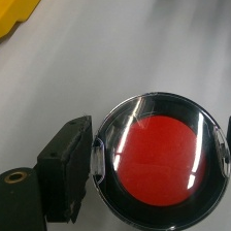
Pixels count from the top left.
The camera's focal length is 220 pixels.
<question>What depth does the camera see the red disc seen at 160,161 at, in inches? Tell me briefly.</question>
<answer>Along the camera's viewing axis, the red disc seen at 160,161 is 3.3in out.</answer>
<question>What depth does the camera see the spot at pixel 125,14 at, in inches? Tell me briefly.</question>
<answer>Along the camera's viewing axis, the spot at pixel 125,14 is 8.5in out.</answer>
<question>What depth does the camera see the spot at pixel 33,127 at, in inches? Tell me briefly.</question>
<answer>Along the camera's viewing axis, the spot at pixel 33,127 is 6.7in out.</answer>
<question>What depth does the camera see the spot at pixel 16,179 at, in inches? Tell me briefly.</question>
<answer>Along the camera's viewing axis, the spot at pixel 16,179 is 2.7in out.</answer>
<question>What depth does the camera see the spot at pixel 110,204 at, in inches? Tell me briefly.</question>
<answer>Along the camera's viewing axis, the spot at pixel 110,204 is 3.1in out.</answer>
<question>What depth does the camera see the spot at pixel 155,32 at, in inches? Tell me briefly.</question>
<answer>Along the camera's viewing axis, the spot at pixel 155,32 is 8.1in out.</answer>
